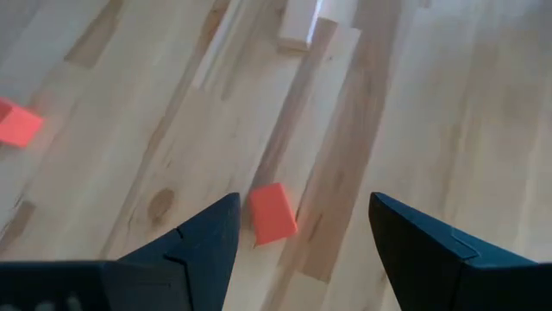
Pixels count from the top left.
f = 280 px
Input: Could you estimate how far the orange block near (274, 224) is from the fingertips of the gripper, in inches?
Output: 4.3 inches
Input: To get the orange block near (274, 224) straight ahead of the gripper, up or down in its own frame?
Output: down
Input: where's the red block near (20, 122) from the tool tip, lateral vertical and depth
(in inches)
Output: left by 8.9 inches, then up by 0.0 inches, then forward by 5.0 inches
